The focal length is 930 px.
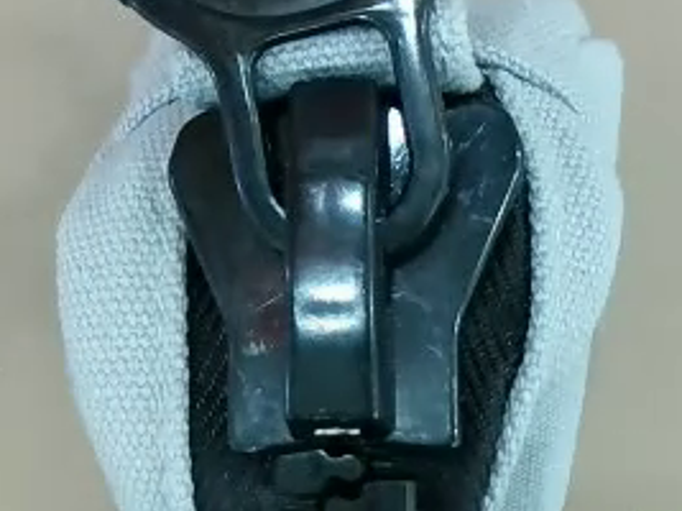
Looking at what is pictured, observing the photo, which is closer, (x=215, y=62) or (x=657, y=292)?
(x=215, y=62)

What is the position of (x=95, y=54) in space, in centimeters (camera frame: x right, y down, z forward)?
(-4.2, -3.4, 15.3)

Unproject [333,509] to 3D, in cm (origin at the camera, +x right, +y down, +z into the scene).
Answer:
(-0.1, 2.4, 8.6)

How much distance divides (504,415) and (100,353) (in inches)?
1.62

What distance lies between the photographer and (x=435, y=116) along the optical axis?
86mm

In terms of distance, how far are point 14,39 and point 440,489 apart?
0.111 meters

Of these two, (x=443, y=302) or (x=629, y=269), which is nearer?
(x=443, y=302)

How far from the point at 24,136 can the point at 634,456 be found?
0.136 meters

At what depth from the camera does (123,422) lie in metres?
0.092

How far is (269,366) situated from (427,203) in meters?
0.021

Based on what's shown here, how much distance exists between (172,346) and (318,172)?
0.024m

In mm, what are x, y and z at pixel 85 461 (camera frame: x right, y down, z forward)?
(-55, 44, 190)

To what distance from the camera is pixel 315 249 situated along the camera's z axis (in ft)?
0.256

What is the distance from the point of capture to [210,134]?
90mm

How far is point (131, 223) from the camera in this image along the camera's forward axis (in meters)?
0.094

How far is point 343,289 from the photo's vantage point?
7.8cm

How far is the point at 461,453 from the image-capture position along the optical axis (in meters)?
0.088

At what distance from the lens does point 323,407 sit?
82 mm

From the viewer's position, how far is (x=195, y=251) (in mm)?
90

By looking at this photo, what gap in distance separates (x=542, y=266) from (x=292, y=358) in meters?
0.027
